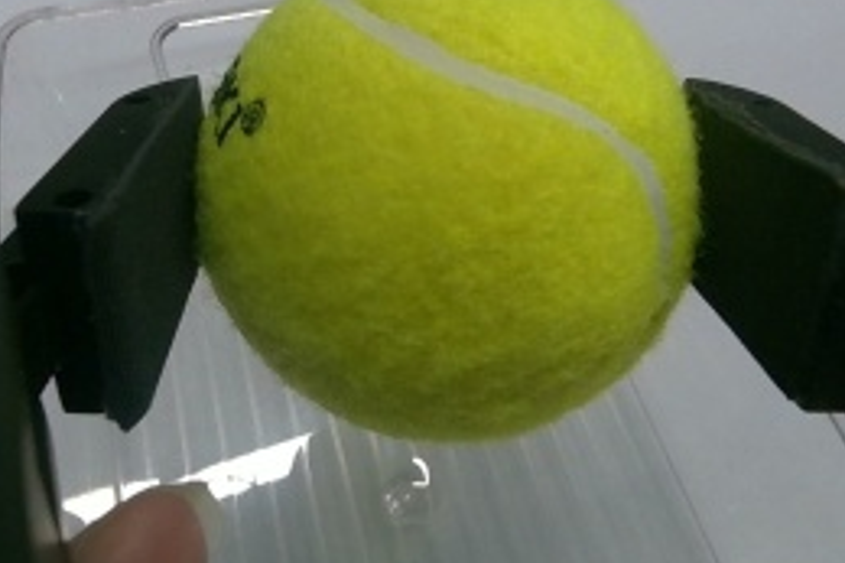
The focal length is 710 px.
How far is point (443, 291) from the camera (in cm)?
8.1
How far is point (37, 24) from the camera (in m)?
0.182
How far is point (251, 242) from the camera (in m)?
0.090
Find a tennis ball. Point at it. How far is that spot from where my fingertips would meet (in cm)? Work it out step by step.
Where the fingertips would meet: at (424, 158), depth ≈ 10.8 cm
Tennis ball: at (446, 187), depth ≈ 7.9 cm
Forward = object depth - fingertip depth = 7.9 - 10.8 = -2.9 cm
Right of the fingertips ≈ 0.1 cm
Down from the fingertips ≈ 0.4 cm
Straight-line distance = sqrt(forward^2 + right^2 + down^2) = sqrt((-2.9)^2 + 0.1^2 + 0.4^2) = 2.9 cm
